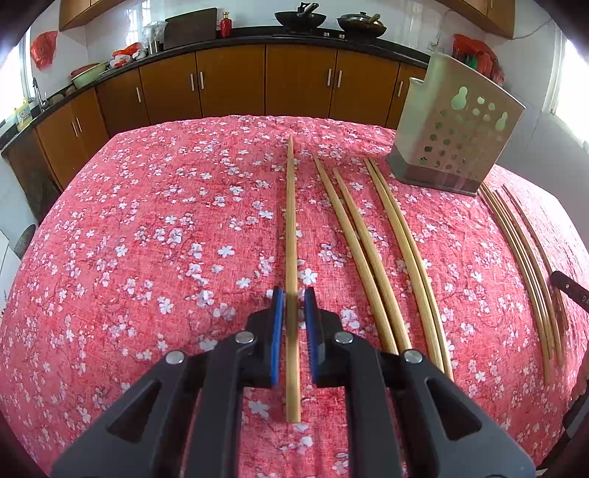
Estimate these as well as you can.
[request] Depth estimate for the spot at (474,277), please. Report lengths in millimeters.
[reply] Maybe 143 millimeters.
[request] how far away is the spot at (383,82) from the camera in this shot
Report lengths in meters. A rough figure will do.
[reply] Roughly 1.00 meters from the viewpoint.
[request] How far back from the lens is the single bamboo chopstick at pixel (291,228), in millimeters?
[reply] It's about 161 millimeters away.
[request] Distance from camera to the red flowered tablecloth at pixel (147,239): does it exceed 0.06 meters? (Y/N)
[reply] Y
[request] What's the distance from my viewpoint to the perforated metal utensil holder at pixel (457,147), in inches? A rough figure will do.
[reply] Somewhere near 7 inches.
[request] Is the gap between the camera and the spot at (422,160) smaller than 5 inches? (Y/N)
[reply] N
